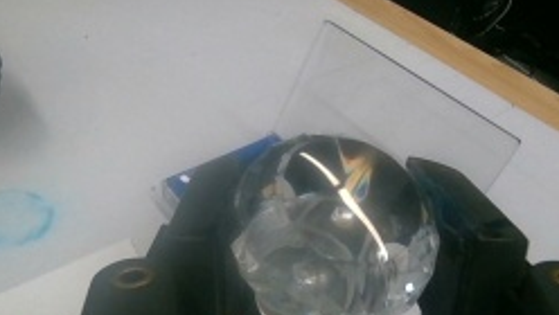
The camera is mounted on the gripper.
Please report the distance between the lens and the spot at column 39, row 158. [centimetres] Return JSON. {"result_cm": 31.5}
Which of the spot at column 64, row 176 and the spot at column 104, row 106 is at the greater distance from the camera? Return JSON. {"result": "spot at column 104, row 106"}
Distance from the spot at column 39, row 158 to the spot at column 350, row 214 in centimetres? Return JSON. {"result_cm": 28.6}
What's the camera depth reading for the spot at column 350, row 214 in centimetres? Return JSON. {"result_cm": 8.3}
